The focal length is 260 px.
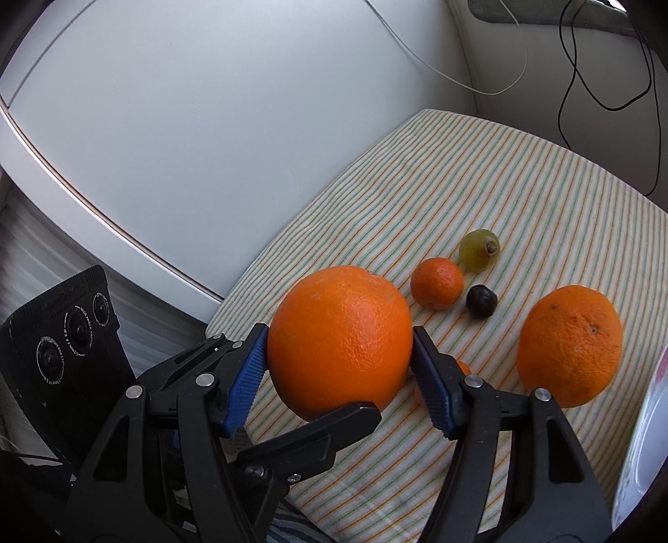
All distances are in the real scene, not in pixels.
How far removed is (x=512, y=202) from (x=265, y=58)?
0.285 m

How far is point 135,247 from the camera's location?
0.220 metres

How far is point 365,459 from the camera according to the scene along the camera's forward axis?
0.136 meters

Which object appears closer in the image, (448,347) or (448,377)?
(448,377)

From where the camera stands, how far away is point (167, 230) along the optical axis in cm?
23.9

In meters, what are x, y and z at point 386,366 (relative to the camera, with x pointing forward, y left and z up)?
(0.089, -0.019, -0.038)

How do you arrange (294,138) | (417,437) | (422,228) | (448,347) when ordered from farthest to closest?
1. (294,138)
2. (422,228)
3. (448,347)
4. (417,437)

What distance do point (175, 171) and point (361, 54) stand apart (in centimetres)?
26.9

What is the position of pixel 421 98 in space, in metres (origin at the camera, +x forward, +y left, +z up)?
(0.339, -0.140, 0.270)

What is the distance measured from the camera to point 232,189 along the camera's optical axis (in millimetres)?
263

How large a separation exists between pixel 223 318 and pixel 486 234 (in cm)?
27.8

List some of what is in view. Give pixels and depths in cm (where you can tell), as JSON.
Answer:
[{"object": "flowered white bowl", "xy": [643, 438]}, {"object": "large orange", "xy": [340, 334], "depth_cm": 8.7}, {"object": "mandarin", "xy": [436, 283], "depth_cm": 15.6}, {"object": "dark fruit", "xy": [482, 301], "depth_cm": 14.9}, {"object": "green fruit", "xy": [479, 249], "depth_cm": 15.9}, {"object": "white wall", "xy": [208, 125], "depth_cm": 21.1}]

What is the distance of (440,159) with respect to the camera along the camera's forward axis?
0.829ft

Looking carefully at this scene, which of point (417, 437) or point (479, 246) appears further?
point (479, 246)

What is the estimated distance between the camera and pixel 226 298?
0.971 feet

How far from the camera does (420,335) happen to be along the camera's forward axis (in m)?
0.103

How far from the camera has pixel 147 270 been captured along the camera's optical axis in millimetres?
236

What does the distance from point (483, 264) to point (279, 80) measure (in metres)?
0.269
